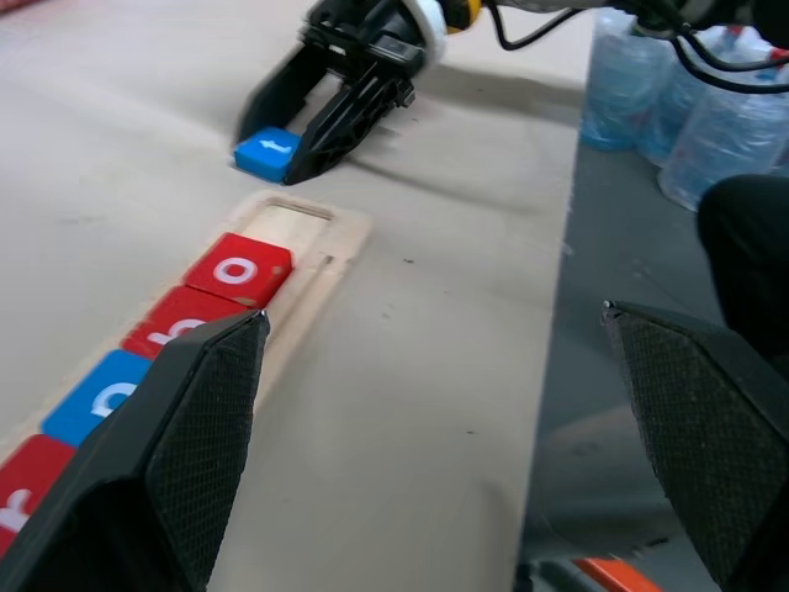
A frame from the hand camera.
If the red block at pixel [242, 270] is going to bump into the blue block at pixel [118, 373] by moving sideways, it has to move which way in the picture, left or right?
left

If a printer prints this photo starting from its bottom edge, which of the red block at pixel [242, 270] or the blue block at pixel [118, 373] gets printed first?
the blue block

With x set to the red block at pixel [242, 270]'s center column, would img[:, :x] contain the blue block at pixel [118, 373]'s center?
yes

